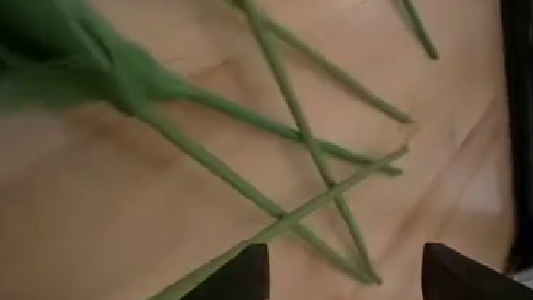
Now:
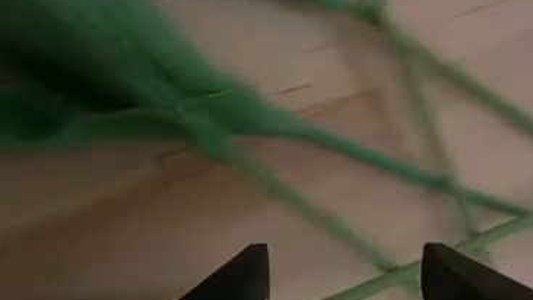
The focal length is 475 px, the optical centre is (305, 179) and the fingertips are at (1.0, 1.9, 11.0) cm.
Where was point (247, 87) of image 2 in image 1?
[145, 53]
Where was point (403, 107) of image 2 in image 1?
[261, 72]
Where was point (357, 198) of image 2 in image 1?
[240, 152]
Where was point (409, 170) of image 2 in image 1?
[277, 126]
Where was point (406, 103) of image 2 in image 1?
[263, 68]
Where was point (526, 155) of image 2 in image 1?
[353, 111]
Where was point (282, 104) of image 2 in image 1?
[172, 69]
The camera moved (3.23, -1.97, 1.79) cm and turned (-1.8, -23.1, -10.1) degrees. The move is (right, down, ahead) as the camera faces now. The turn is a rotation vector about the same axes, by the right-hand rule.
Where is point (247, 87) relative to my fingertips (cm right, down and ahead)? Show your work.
Match in image 1: (145, 53)
Lens distortion: small
Corrected for the turn = (145, 53) rotated by (1.8, 23.1, 10.1) degrees = (366, 34)
Shift in x = 366 − 247 = 119 px
Pixels from centre = 366 − 305 = 61 px
Depth = (focal length × move right − pixels from centre × move ahead) / shift = (475 × 3.23 − 61 × 1.79) / 119 = (1534.25 − 109.19) / 119 = 1425.06 / 119 = 12.0 cm
Right of the camera = (x − centre x) × depth / focal length = (247 − 305) × 12.0 / 475 = -1.5 cm
Down from the camera = (y − centre y) × depth / focal length = (87 − 179) × 12.0 / 475 = -2.3 cm
From the fingertips = (right, down, depth) − fingertips = (-1.5, -2.3, 12.0) − (1.0, 1.9, 11.0) = (-2.5, -4.2, 1.0) cm
If I closed now, would that point be between the fingertips? no
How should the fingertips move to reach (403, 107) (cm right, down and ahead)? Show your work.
Match in image 1: (261, 72)
Lens distortion: small
Corrected for the turn = (261, 72) rotated by (1.8, 23.1, 10.1) degrees = (480, 61)
Shift in x = 480 − 403 = 77 px
Pixels from centre = 480 − 305 = 175 px
Depth = (focal length × move right − pixels from centre × move ahead) / shift = (475 × 3.23 − 175 × 1.79) / 77 = (1534.25 − 313.25) / 77 = 1221 / 77 = 15.9 cm
Right of the camera = (x − centre x) × depth / focal length = (403 − 305) × 15.9 / 475 = 3.3 cm
Down from the camera = (y − centre y) × depth / focal length = (107 − 179) × 15.9 / 475 = -2.4 cm
From the fingertips = (right, down, depth) − fingertips = (3.3, -2.4, 15.9) − (1.0, 1.9, 11.0) = (2.3, -4.3, 4.9) cm
If I closed now, would that point be between the fingertips? no
